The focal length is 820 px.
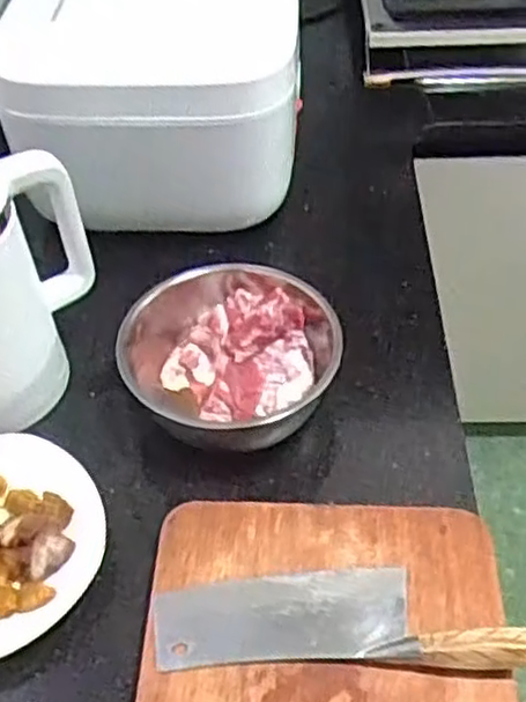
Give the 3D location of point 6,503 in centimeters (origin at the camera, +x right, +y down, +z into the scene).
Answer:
(-21.9, 13.0, 70.2)

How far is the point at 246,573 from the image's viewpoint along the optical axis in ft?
2.117

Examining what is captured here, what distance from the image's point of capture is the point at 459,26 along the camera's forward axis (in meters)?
1.069

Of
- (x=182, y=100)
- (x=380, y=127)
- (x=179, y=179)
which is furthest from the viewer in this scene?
(x=380, y=127)

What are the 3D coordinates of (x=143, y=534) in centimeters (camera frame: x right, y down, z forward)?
(-9.9, 15.3, 68.7)

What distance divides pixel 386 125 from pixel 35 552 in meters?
0.743

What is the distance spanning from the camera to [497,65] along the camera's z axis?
3.670ft

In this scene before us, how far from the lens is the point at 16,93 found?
0.785m

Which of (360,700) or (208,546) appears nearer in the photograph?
(360,700)

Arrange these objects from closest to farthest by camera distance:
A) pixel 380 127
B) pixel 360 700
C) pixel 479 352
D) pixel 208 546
pixel 360 700 < pixel 208 546 < pixel 380 127 < pixel 479 352

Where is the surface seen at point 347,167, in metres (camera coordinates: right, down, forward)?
(0.110, -0.240, 1.072)

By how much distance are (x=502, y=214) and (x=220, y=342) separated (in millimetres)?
636

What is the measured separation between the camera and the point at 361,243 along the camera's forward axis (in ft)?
3.357

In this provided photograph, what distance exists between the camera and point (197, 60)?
0.895 metres

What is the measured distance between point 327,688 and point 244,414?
255 millimetres

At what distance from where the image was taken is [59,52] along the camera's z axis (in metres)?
0.890

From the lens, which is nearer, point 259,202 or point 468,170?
point 259,202

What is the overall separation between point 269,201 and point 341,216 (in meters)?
0.124

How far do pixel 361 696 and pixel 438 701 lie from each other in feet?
0.176

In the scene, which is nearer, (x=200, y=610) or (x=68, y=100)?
(x=200, y=610)

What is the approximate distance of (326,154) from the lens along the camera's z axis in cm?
106.3

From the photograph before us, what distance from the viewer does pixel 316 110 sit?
42.45 inches

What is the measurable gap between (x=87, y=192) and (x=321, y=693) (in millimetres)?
552
